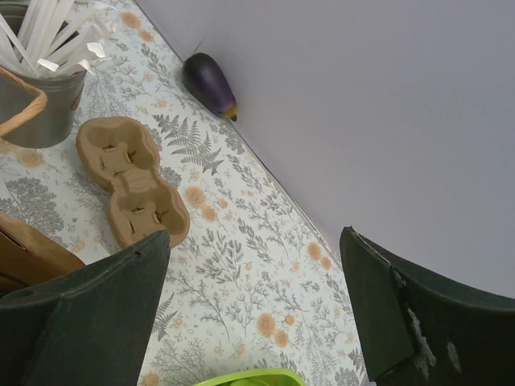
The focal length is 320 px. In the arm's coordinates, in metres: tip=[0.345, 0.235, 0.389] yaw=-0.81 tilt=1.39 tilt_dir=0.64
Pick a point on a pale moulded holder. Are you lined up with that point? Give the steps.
Pale moulded holder: at (118, 154)
Spot straight below the gripper: (105, 316)
Gap right in the picture ≈ -0.035 m, ignoring height (the point only appears right of the landing spot because of the viewpoint)
Gap up in the picture ≈ 0.235 m
Picture right, in the arm's axes = (cos(yaw), sin(yaw)) = (cos(-0.81), sin(-0.81)) = (0.689, -0.724)
Picture up, in the arm's axes = (-sin(yaw), cos(yaw)) = (0.724, 0.689)
Move = gap right × picture right + gap up × picture up = -0.035 × (0.689, -0.724) + 0.235 × (0.724, 0.689) = (0.146, 0.187) m
Target = tip + move = (0.345, 0.235) + (0.146, 0.187) = (0.491, 0.422) m
Distance to move = √(0.146² + 0.187²) = 0.237 m
Lined up (within 0.02 m)? 0.237 ≥ 0.02, so no
